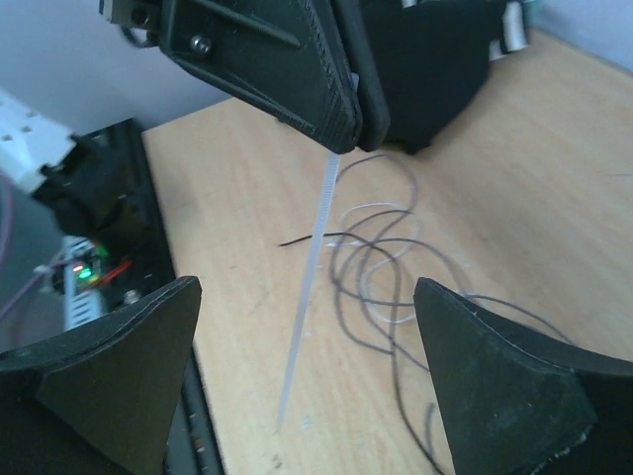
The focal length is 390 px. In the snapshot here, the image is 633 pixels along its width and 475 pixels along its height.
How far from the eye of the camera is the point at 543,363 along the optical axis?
7.1 cm

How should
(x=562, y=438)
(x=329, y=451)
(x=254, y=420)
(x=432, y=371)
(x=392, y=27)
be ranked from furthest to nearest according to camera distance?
(x=392, y=27), (x=254, y=420), (x=329, y=451), (x=432, y=371), (x=562, y=438)

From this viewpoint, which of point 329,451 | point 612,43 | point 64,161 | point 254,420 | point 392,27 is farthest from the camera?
point 612,43

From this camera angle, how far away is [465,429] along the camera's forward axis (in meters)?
0.102

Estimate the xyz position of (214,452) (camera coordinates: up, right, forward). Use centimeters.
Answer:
(-18.8, -9.3, 34.1)

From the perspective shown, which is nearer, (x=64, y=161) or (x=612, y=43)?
(x=64, y=161)

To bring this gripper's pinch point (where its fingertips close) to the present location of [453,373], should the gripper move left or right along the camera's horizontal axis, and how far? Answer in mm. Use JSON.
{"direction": "right", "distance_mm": 44}

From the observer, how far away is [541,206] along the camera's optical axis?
0.448 m

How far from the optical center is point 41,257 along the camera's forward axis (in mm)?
524

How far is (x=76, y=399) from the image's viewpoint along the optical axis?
0.234 feet

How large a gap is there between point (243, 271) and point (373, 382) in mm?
195

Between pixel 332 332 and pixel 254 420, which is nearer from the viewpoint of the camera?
pixel 254 420

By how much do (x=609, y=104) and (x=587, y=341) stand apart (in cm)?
37.1

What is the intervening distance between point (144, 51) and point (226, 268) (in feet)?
1.433

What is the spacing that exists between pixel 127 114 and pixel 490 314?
763 millimetres

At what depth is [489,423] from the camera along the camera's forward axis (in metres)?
0.089

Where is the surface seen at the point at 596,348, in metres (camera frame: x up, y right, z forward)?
(-0.097, 0.249, 0.344)

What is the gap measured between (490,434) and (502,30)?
668 millimetres

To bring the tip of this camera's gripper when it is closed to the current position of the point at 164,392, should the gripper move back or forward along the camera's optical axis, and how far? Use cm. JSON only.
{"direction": "back", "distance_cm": 3.5}

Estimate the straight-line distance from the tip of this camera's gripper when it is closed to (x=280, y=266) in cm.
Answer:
30.7

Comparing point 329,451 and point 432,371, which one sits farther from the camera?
point 329,451

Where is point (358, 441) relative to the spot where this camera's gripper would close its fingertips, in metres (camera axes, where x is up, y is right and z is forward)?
(-0.154, 0.040, 0.180)

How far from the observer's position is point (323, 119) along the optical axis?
0.405ft

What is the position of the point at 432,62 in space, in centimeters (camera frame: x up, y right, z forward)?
(24.8, 15.9, 54.0)

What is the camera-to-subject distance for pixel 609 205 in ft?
1.421

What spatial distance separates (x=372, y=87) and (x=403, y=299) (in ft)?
1.010

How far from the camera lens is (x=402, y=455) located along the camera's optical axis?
318 mm
